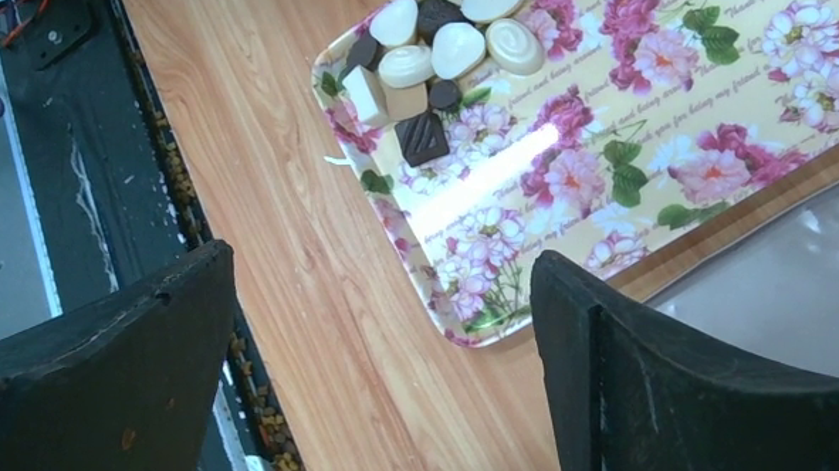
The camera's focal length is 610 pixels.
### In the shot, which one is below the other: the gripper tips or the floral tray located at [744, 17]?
In the shot, the gripper tips are below the floral tray located at [744, 17].

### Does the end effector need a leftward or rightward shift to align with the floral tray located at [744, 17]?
Right for the floral tray located at [744, 17].

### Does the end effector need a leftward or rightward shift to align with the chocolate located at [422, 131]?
Right for the chocolate located at [422, 131].

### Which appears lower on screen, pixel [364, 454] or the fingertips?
In the picture, pixel [364, 454] appears lower than the fingertips.

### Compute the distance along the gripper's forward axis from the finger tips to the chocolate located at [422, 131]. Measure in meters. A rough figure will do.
Roughly 0.17 m ahead of the tips.

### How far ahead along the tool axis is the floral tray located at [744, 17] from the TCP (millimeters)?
190 mm ahead.

